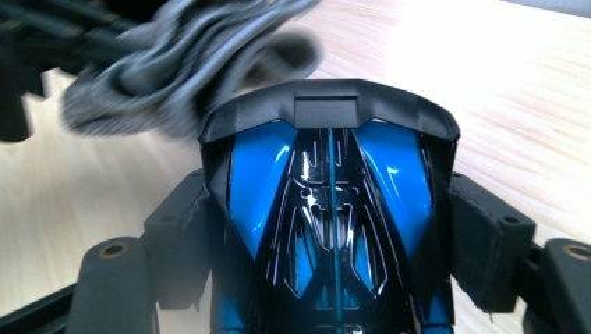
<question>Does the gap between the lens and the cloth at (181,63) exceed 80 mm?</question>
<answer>Yes</answer>
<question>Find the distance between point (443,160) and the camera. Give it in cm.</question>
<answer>7.6</answer>
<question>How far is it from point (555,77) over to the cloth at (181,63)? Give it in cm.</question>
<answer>30.3</answer>
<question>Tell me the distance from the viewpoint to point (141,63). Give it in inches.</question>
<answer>6.0</answer>
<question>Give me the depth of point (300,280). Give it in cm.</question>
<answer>7.2</answer>
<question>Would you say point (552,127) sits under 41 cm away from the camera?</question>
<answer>Yes</answer>
